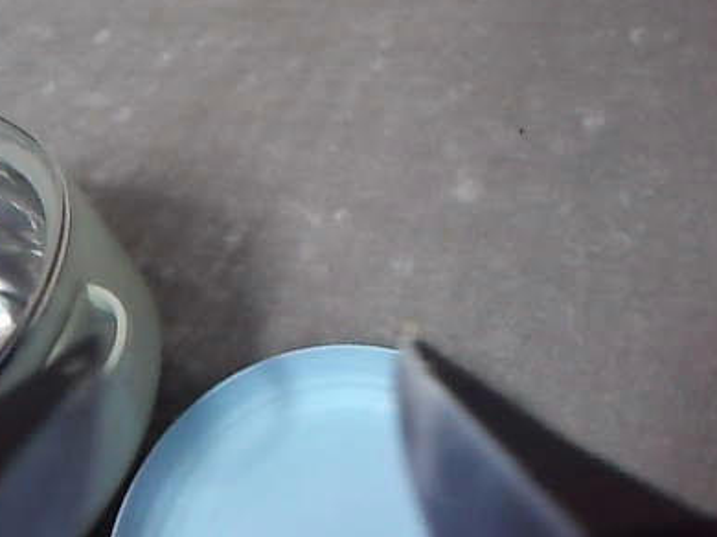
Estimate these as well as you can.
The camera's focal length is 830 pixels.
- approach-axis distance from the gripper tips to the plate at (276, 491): 8.1 inches
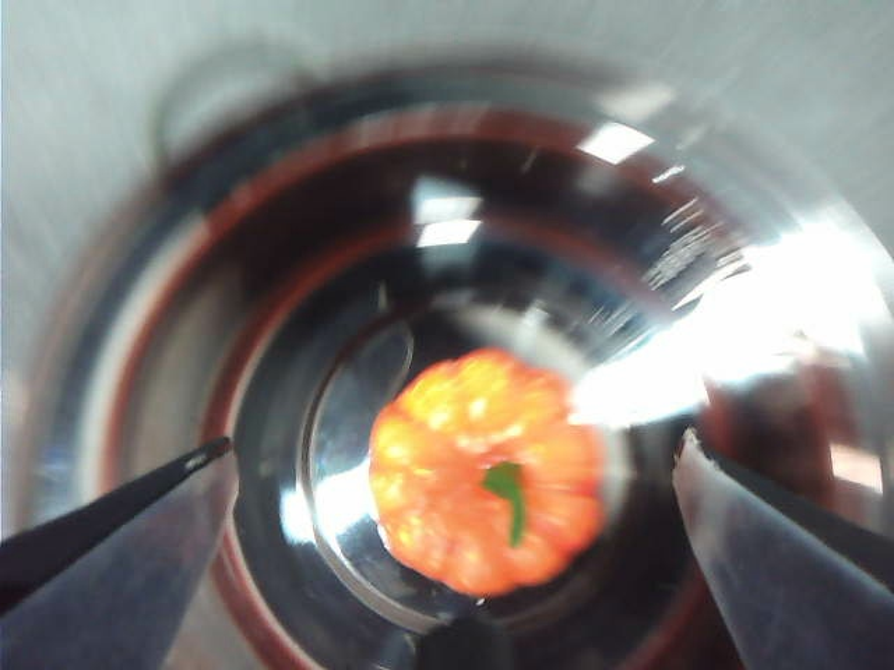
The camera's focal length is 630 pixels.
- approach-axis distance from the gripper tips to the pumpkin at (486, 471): 1.8 inches
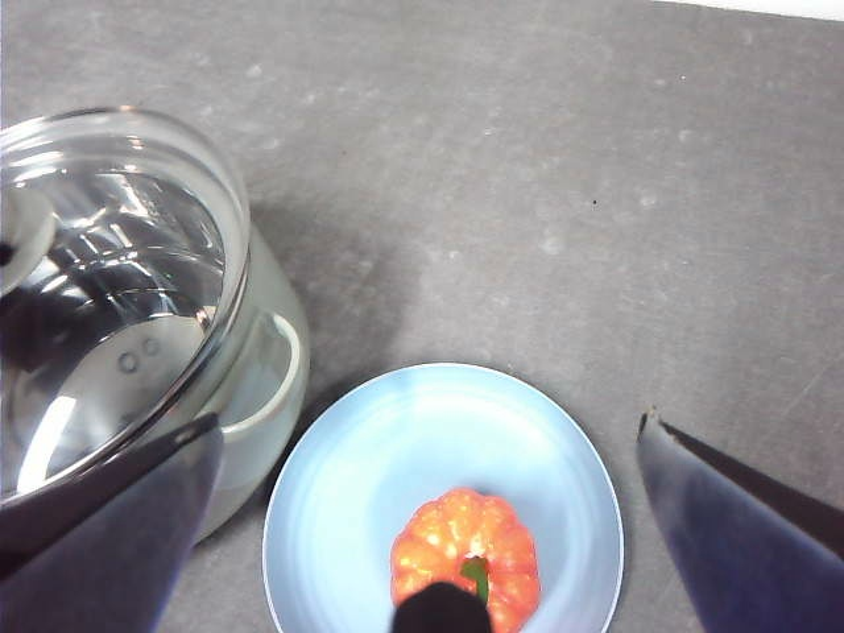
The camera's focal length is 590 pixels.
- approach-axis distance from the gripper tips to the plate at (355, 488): 7.5 inches
